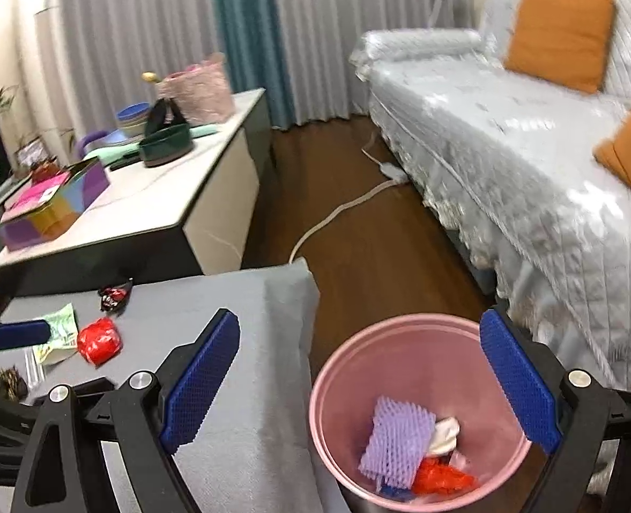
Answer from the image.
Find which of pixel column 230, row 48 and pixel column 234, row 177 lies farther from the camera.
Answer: pixel column 230, row 48
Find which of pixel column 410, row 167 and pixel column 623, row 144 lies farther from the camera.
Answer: pixel column 410, row 167
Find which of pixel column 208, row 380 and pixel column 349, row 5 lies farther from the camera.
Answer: pixel column 349, row 5
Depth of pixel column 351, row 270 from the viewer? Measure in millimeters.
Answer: approx. 912mm
